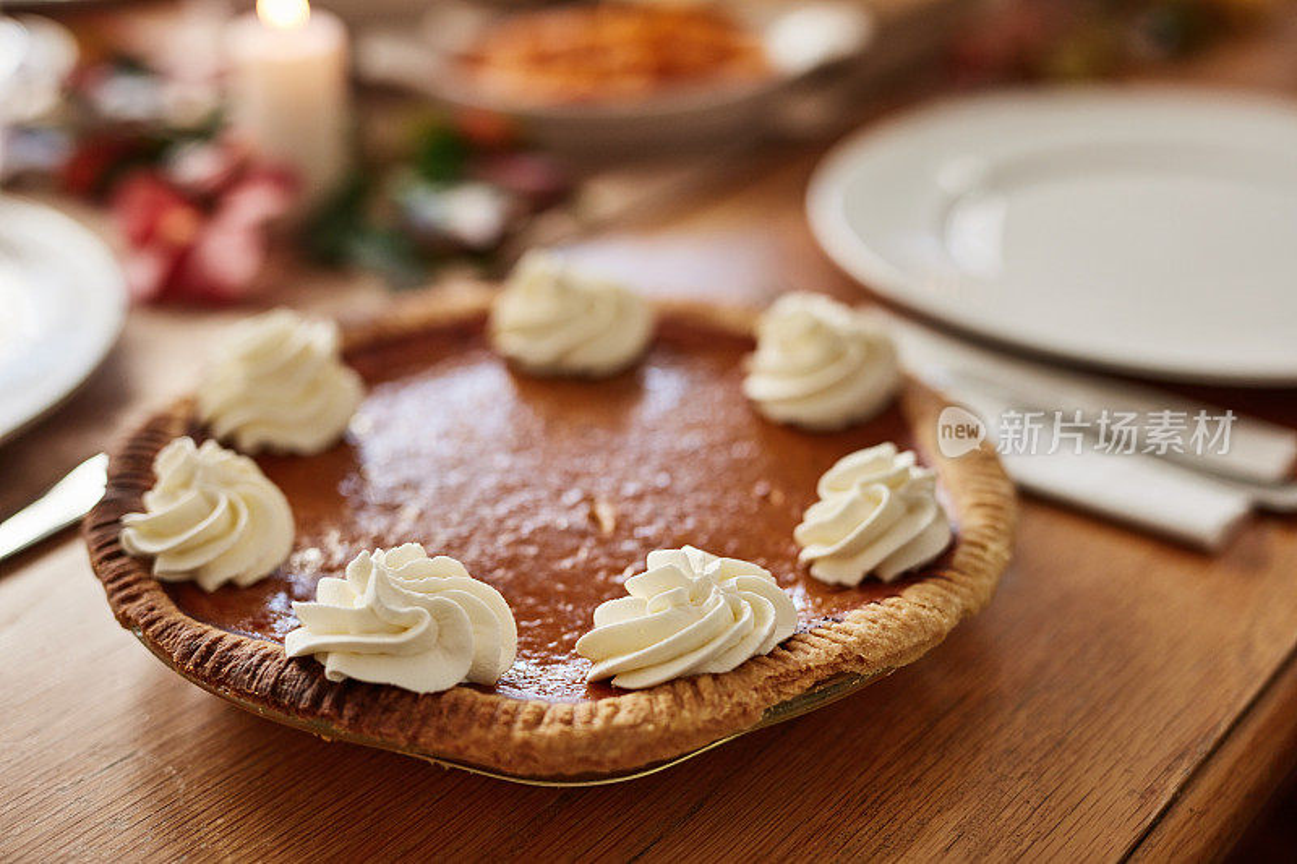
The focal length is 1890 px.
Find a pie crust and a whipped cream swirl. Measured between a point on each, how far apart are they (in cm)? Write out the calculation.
Pie crust: at (530, 718), depth ≈ 45.2 cm
Whipped cream swirl: at (406, 623), depth ≈ 45.9 cm
Offset in the image plane ≈ 3.8 cm
Depth offset = 45.9 - 45.2 = 0.7 cm
Distance = sqrt(offset in the image plane^2 + depth offset^2) = sqrt(3.8^2 + 0.7^2) = 3.9 cm
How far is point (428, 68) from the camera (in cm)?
85.4
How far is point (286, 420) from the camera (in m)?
0.561
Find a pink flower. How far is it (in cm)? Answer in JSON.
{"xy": [200, 224], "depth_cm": 72.2}
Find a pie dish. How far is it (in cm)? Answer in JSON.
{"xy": [556, 538], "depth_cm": 53.4}
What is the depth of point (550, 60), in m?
0.855
